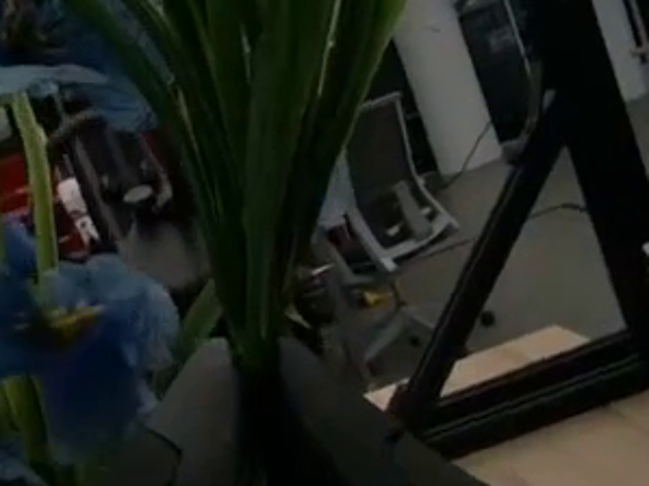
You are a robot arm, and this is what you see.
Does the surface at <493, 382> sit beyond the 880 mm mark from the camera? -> no
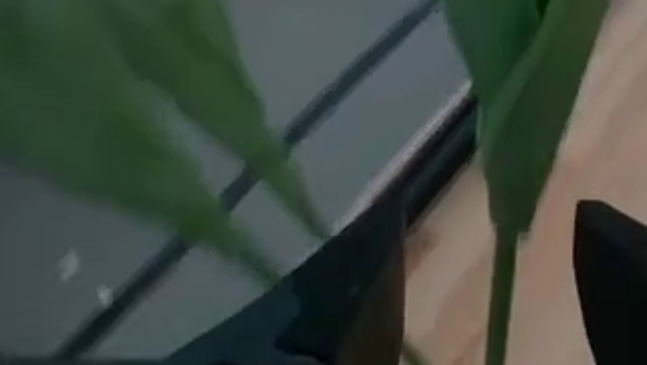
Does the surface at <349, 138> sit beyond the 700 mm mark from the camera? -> yes
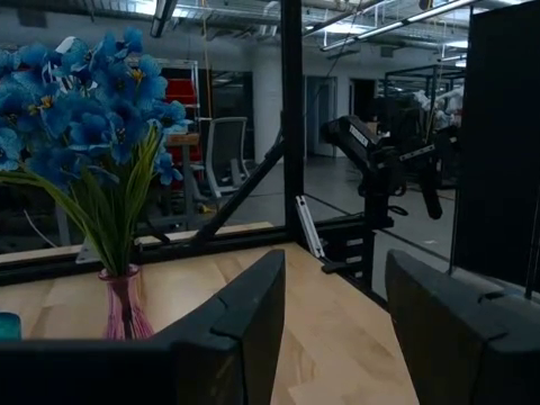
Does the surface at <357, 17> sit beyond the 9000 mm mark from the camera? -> no
